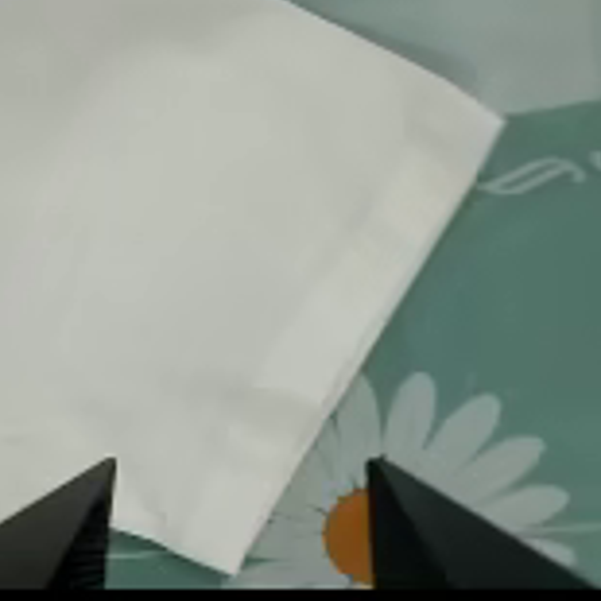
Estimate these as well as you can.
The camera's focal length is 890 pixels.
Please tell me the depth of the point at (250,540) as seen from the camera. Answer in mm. 308
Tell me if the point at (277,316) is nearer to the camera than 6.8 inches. no
